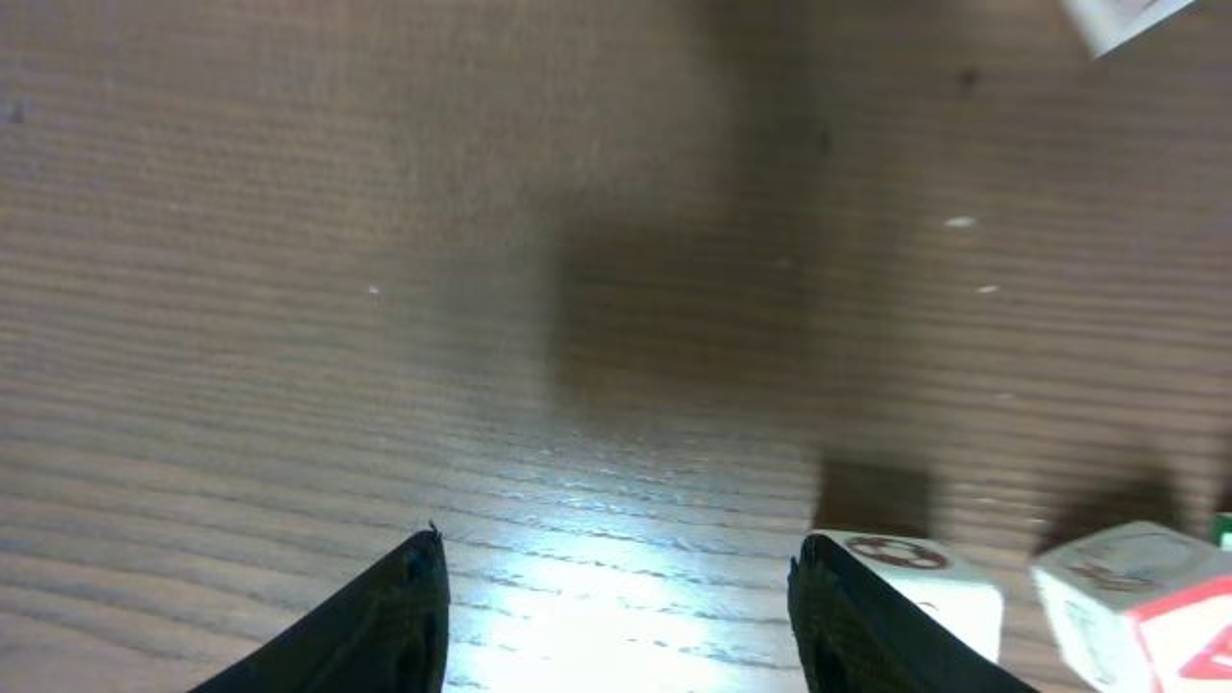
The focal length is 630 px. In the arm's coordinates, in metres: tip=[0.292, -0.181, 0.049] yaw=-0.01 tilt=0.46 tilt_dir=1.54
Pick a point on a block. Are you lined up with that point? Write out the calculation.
Block: pixel (926, 570)
Spot straight below the gripper: (613, 487)
Error right in the image ≈ 0.066 m
Error up in the image ≈ -0.012 m
Image right, in the arm's axes = (cos(yaw), sin(yaw)) = (cos(-0.01), sin(-0.01)) = (1.000, -0.010)
Image up, in the arm's axes = (-sin(yaw), cos(yaw)) = (0.010, 1.000)
Move = error right · image right + error up · image up = 0.066 · (1.000, -0.010) + (-0.012) · (0.010, 1.000) = (0.066, -0.013) m
New position = tip + move = (0.292, -0.181) + (0.066, -0.013) = (0.358, -0.194) m
Length of the move = √(0.066² + (-0.013)²) = 0.067 m
Lined up (within 0.02 m)? 0.067 ≥ 0.02, so no
